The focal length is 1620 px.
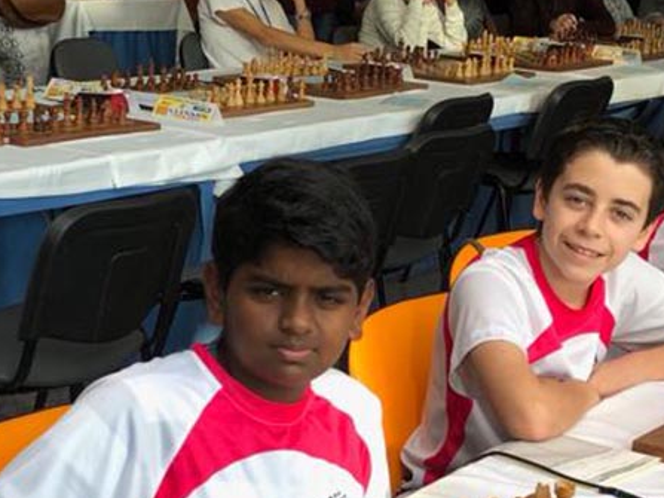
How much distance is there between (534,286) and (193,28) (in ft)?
20.1

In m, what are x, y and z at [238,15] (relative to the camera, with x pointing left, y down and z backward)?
(0.39, -0.96, -6.75)

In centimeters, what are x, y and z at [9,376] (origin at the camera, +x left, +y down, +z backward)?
(75, 30, -372)

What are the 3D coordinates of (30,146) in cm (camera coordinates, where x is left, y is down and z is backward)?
(85, -29, -455)

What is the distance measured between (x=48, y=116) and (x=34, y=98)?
0.49 metres

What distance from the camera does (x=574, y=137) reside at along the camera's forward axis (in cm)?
297

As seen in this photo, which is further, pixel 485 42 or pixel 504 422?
pixel 485 42

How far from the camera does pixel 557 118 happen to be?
21.3ft

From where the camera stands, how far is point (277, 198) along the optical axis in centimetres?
211

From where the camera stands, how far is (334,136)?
5.43 metres

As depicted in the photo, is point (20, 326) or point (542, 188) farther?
point (20, 326)

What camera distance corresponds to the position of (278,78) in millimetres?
5837

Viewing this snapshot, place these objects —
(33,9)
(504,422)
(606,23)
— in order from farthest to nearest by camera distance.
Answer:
(606,23), (33,9), (504,422)

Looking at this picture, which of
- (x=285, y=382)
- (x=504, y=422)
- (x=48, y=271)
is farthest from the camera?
(x=48, y=271)

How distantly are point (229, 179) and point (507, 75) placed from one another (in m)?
2.14

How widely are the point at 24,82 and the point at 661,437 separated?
3.36 meters

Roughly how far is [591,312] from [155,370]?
1138 mm

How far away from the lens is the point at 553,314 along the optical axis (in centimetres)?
291

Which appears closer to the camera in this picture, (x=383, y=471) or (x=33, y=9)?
(x=383, y=471)

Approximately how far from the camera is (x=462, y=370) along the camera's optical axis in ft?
9.01

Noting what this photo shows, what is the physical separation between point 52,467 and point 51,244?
172 cm

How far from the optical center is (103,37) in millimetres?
8532

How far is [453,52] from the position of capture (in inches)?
275
